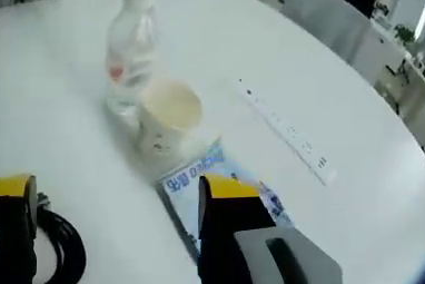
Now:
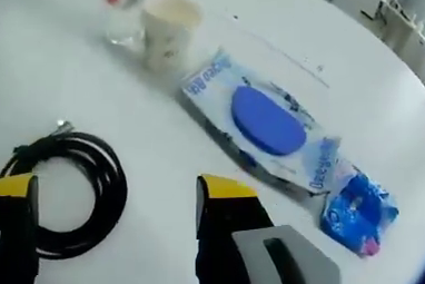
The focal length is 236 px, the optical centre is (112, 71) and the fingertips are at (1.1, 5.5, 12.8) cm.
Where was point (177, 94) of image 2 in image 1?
[158, 186]
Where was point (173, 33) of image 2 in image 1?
[163, 133]
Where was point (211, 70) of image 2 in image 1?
[201, 165]
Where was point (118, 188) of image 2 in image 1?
[78, 260]
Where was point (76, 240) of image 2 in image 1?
out of view
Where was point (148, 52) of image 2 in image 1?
[141, 135]
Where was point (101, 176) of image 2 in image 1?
[67, 250]
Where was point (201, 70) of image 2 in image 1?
[190, 165]
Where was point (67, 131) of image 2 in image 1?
[44, 204]
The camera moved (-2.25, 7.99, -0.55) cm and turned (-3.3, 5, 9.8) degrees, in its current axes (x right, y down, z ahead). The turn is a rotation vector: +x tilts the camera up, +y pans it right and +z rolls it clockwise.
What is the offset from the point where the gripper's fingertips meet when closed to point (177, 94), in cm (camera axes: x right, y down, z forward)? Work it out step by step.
In image 1: (158, 186)
Lens distortion: too large to triangulate
Depth ≈ 26.8 cm
Right of the camera ≈ 7.6 cm
Down from the camera ≈ 2.7 cm
Offset = (right, down, depth) − fingertips = (7.6, 2.7, 26.8) − (1.1, 5.5, 12.8) = (6.5, -2.8, 14.0) cm
Between the fingers? no
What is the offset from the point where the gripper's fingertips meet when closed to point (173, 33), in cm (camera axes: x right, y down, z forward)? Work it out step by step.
In image 1: (163, 133)
Lens distortion: small
With the camera's turn undone = (163, 133) rotated by (3.3, -5, -9.8) degrees = (150, 110)
Disparity in y = 110 − 33 = 77 px
Pixels from centre = 110 − 71 = 39 px
Depth = (focal length × move down − pixels from centre × move ahead) ÷ disparity = (236 × 7.99 − 39 × (-0.55)) ÷ 77 = (1885.64 − (-21.45)) ÷ 77 = 1907.09 ÷ 77 = 24.8 cm
Right of the camera = (x − centre x) × depth ÷ focal length = (173 − 112) × 24.8 ÷ 236 = 6.4 cm
Down from the camera = (y − centre y) × depth ÷ focal length = (33 − 71) × 24.8 ÷ 236 = -4.0 cm
Offset = (right, down, depth) − fingertips = (6.4, -4.0, 24.8) − (1.1, 5.5, 12.8) = (5.3, -9.5, 12.0) cm
Between the fingers? no
